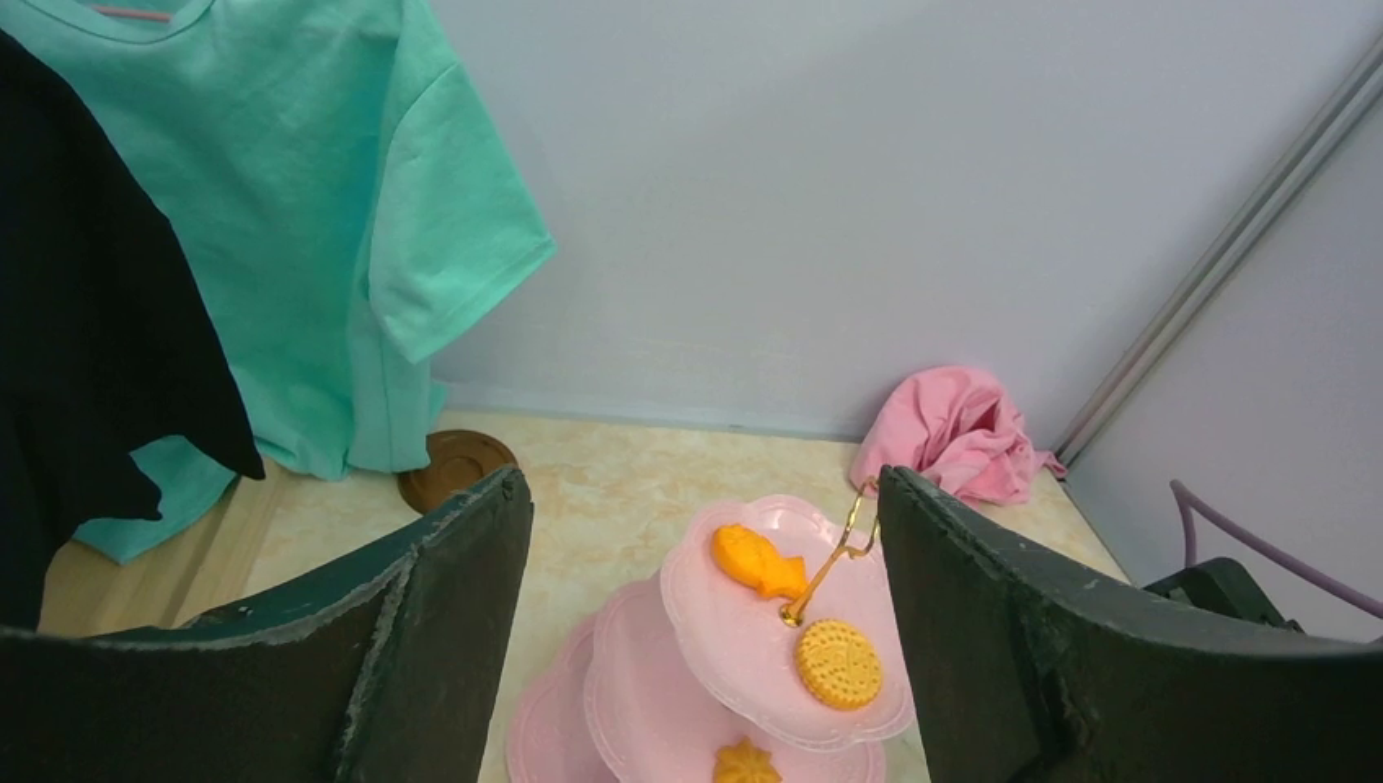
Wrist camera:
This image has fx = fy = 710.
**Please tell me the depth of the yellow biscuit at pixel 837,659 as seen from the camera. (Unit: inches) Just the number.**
14.5

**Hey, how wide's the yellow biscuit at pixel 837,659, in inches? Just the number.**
1.9

